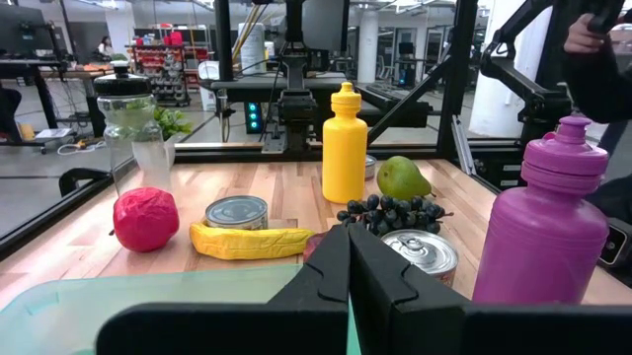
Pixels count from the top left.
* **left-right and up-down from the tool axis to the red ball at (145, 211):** 21.9 cm to the left; 10.9 cm down
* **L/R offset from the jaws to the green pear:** 12.5 cm to the right
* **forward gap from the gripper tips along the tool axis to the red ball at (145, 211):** 24.8 cm
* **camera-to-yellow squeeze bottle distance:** 49.3 cm
